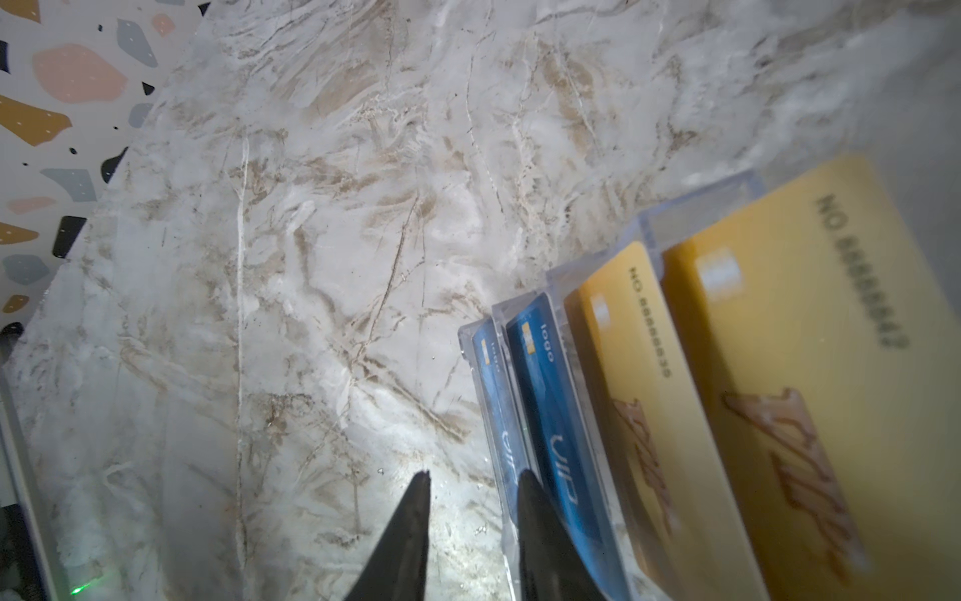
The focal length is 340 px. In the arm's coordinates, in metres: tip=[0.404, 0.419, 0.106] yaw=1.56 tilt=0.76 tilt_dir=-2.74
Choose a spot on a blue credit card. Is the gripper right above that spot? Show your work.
Blue credit card: pixel (548, 436)
Going straight down, the gripper lands at: (530, 439)
Offset right in the picture: about 0.017 m
Offset up in the picture: about 0.010 m
Picture right, in the arm's axes = (cos(yaw), sin(yaw)) = (cos(1.56), sin(1.56)) = (0.011, 1.000)
Picture up, in the arm's axes = (-sin(yaw), cos(yaw)) = (-1.000, 0.011)
Move = offset right * picture right + offset up * picture up = 0.017 * (0.011, 1.000) + 0.010 * (-1.000, 0.011) = (-0.010, 0.017) m
New position = tip + move = (0.404, 0.419) + (-0.010, 0.017) = (0.394, 0.436) m
Length of the move = sqrt((-0.010)^2 + 0.017^2) = 0.01972 m
Lined up (within 0.02 m)? 0.01972 < 0.02, so yes
